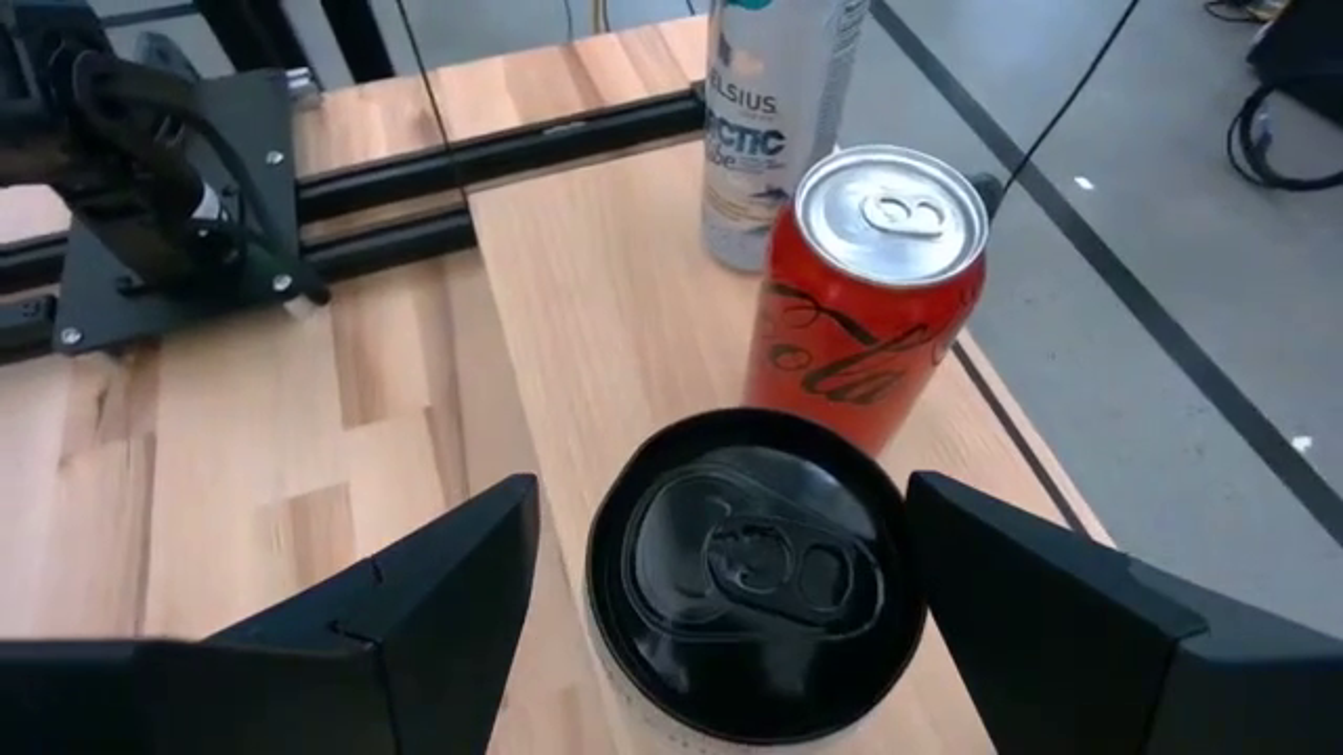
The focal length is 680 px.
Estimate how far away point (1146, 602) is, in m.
0.064
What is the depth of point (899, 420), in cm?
24.5
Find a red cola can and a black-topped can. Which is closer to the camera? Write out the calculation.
Red cola can: at (865, 284), depth ≈ 18.6 cm
Black-topped can: at (758, 577), depth ≈ 10.9 cm
Compare the depths: 10.9 < 18.6
Closer to the camera: black-topped can
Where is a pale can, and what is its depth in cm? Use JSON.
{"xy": [777, 95], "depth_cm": 25.0}
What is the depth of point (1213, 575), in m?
1.132
